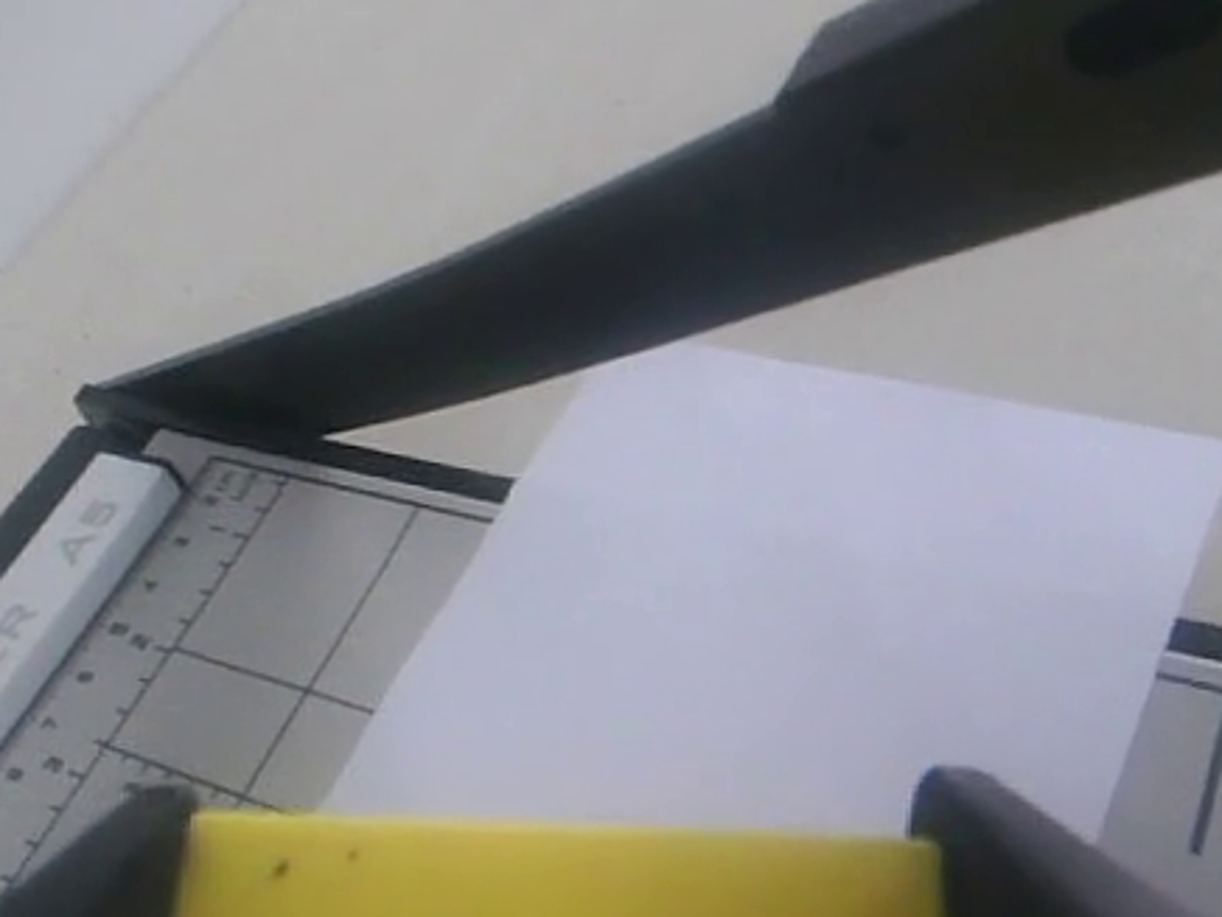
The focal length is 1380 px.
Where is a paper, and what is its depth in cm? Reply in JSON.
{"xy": [772, 590], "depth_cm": 21.5}
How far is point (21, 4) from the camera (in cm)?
38.5
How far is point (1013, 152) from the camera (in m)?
0.140
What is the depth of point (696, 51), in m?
0.364
